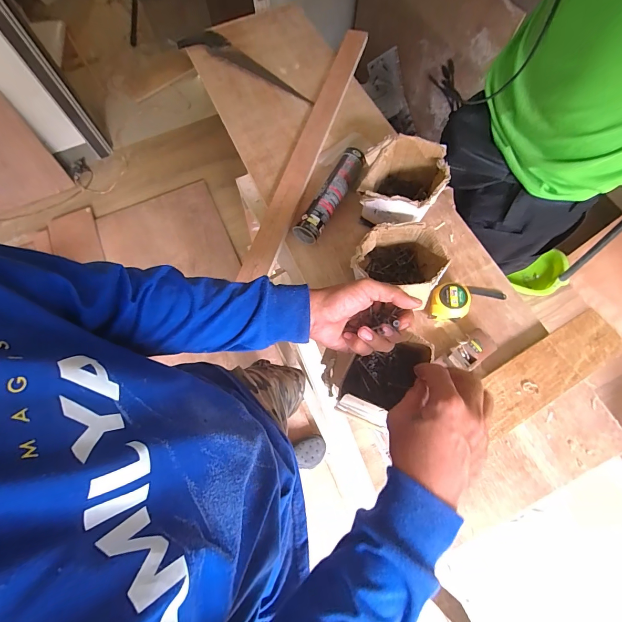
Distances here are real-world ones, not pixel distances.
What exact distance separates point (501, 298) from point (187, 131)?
210.6 centimetres

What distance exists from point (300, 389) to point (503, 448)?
0.50 metres

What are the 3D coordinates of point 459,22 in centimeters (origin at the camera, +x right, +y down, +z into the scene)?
(53.5, -104.2, 120.4)

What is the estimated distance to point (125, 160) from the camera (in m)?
2.00

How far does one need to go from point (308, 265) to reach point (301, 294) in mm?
244

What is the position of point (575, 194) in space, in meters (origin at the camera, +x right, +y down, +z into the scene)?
(0.480, -0.212, 0.606)

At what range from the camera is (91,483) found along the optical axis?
20.2 cm

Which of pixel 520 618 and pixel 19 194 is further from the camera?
pixel 19 194

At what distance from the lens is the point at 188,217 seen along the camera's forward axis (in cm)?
175.4

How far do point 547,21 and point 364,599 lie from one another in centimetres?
76.9

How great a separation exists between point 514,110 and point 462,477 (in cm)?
64.9

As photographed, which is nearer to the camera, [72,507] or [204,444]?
[72,507]

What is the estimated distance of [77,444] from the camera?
0.21 meters

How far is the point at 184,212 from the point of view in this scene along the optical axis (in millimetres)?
1730

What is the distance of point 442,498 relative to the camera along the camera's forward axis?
0.28 meters

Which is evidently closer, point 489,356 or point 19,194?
point 489,356

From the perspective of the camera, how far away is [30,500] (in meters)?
0.17

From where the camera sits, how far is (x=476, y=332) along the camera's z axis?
0.55 metres

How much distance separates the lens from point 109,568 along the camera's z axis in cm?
19.1

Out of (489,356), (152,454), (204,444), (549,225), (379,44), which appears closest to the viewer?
(152,454)

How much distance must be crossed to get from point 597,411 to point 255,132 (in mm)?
832

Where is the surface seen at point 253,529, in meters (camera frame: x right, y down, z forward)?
(-0.057, 0.217, 0.336)

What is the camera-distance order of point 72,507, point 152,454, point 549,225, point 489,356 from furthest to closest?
point 549,225, point 489,356, point 152,454, point 72,507
